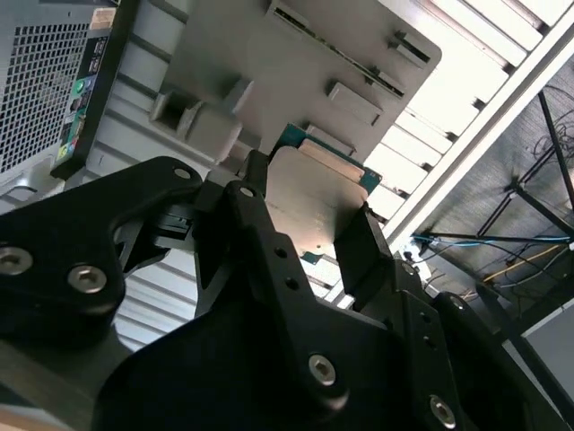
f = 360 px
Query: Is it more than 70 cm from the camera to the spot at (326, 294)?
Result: No
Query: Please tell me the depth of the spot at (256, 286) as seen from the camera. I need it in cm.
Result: 7.8 cm, roughly.
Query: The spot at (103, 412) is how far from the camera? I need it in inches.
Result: Roughly 2.0 in.
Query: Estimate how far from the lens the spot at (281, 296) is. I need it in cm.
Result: 7.2 cm or so.
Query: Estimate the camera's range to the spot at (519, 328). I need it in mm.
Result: About 1263 mm from the camera.
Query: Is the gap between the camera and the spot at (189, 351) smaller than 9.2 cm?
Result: Yes
